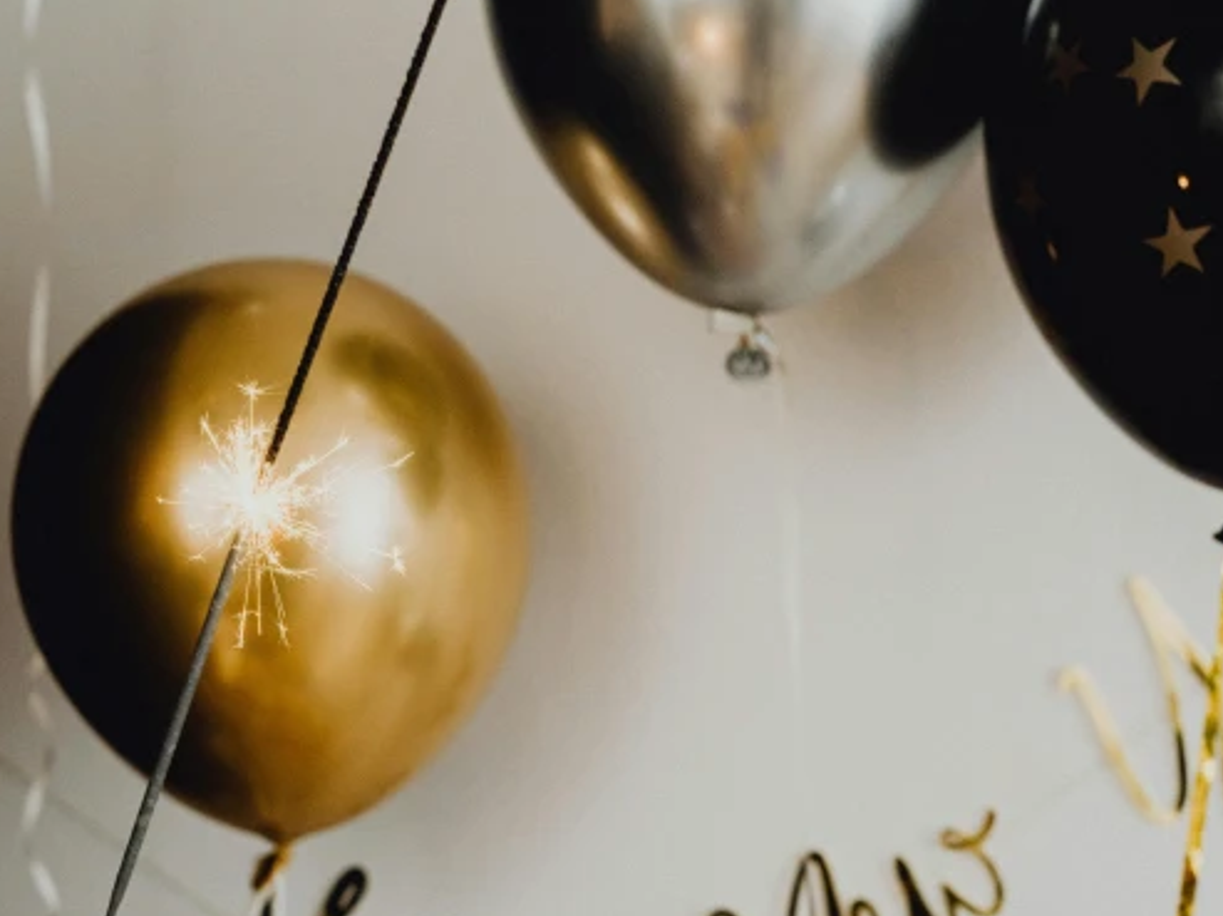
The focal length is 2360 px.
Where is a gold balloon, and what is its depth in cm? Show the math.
Position in the image: (336, 594)
Opposite edges: (217, 266), (336, 822)
Span in pixels = sqrt((336 - 217)^2 + (822 - 266)^2) = 569 px
Real span ≈ 27.1 cm
Depth = focal length * real span / span in pixels = 2360 * 27.1 / 569 = 112.4 cm
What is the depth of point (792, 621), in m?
1.30
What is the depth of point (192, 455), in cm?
110.7
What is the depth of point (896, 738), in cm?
128.8
